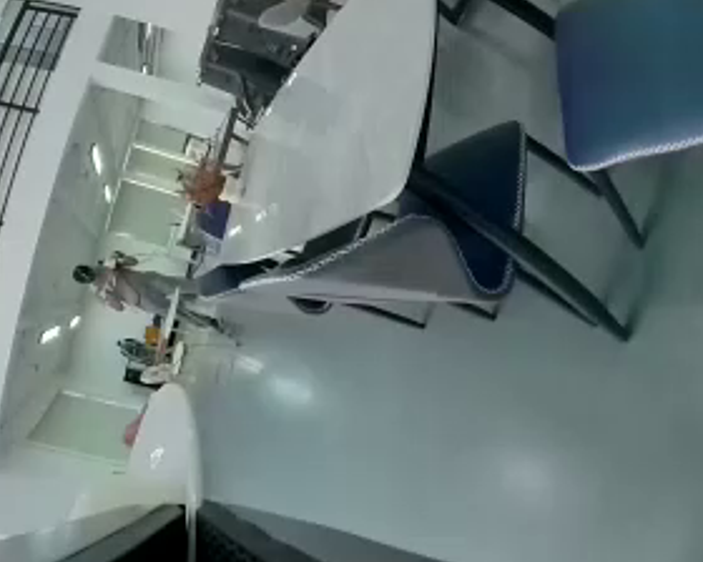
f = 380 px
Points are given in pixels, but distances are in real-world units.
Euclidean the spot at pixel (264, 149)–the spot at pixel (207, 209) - 13.7 inches
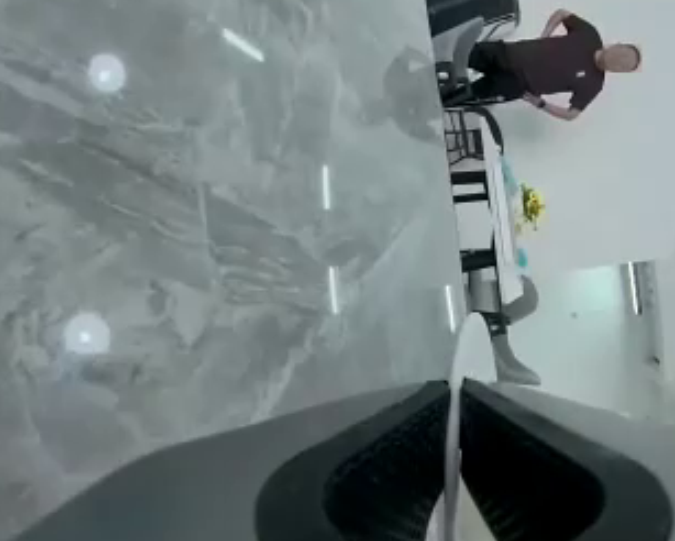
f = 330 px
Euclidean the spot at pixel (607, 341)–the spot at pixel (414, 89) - 211.3 inches
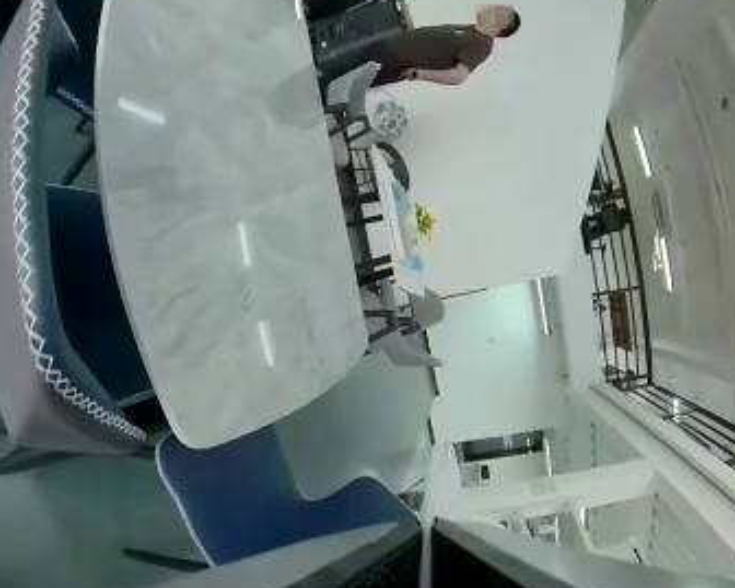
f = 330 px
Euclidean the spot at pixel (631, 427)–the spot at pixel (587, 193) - 98.0 inches
